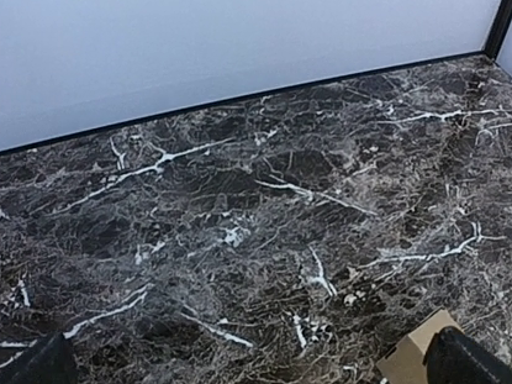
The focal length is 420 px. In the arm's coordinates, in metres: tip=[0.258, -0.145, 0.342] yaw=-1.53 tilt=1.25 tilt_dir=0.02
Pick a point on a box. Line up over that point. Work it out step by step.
Box: at (401, 366)
Going straight down, the gripper lands: below the picture
Gap right in the picture ≈ 0.155 m
Gap up in the picture ≈ 0.077 m
Picture right, in the arm's axes = (cos(yaw), sin(yaw)) = (cos(-1.53), sin(-1.53)) = (0.041, -0.999)
Picture up, in the arm's axes = (-sin(yaw), cos(yaw)) = (0.999, 0.041)
Move = gap right × picture right + gap up × picture up = 0.155 × (0.041, -0.999) + 0.077 × (0.999, 0.041) = (0.083, -0.152) m
New position = tip + move = (0.258, -0.145) + (0.083, -0.152) = (0.341, -0.297) m
Length of the move = √(0.083² + (-0.152)²) = 0.173 m
Lined up before the move (within 0.02 m)? 0.173 ≥ 0.02, so no
